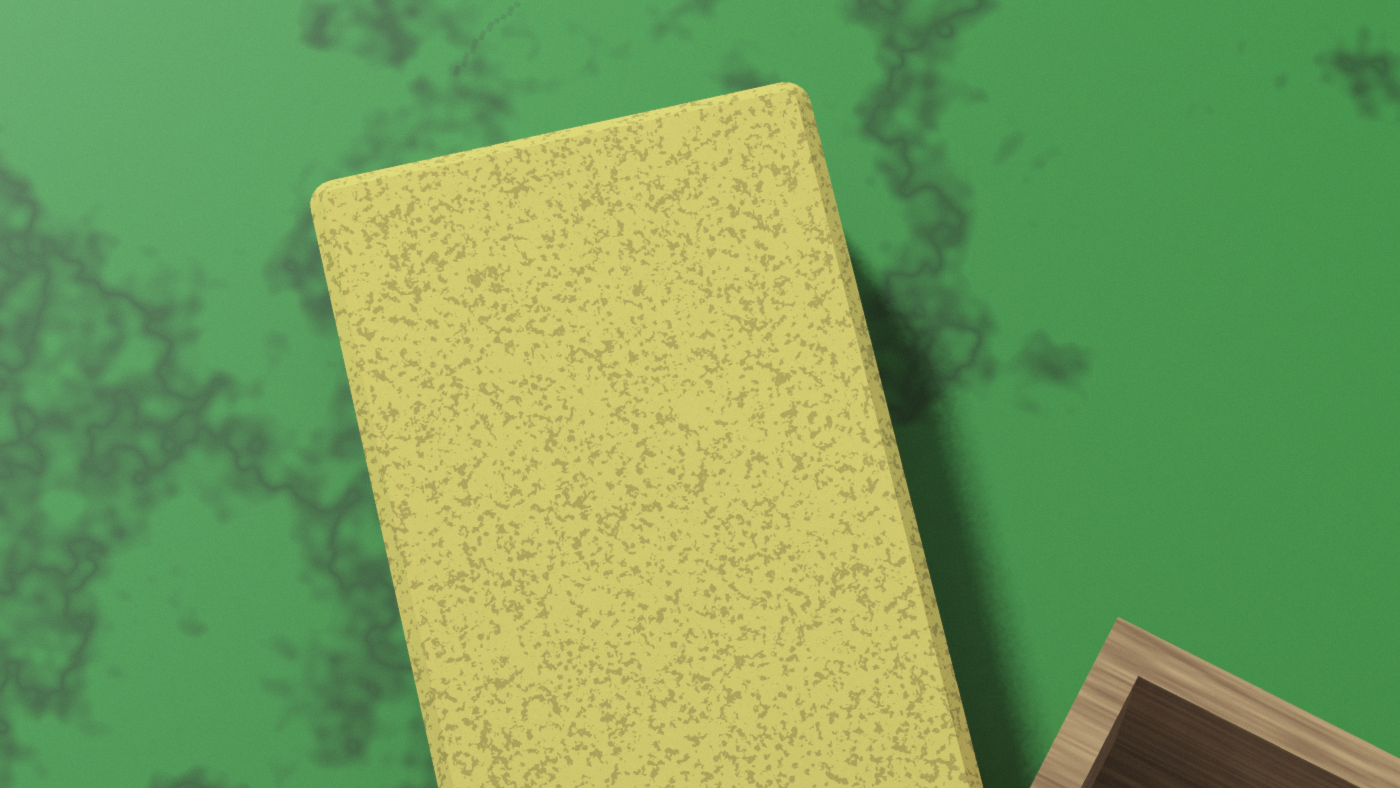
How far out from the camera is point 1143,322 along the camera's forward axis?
0.73 meters

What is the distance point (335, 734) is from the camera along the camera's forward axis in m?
0.72

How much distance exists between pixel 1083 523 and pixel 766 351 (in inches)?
2.42

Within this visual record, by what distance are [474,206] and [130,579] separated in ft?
0.25

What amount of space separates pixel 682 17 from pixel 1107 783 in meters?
0.13

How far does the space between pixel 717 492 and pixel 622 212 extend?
0.136 ft

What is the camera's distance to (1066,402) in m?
0.73

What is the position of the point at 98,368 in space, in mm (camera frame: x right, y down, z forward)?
(-86, -4, 731)

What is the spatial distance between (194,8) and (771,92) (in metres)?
0.10

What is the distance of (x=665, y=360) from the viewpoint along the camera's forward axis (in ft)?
2.27

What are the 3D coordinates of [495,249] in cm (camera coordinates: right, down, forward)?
(-2.8, -2.0, 69.5)

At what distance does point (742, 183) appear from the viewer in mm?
697

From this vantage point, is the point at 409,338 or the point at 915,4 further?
the point at 915,4

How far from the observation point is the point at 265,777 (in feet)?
2.34

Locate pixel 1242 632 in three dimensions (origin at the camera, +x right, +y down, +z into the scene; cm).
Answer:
(7.6, 3.4, 72.0)

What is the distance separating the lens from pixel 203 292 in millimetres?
734

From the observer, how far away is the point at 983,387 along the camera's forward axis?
28.74 inches

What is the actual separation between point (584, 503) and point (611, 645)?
2.0cm

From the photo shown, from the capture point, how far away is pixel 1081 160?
740mm

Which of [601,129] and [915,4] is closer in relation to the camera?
[601,129]
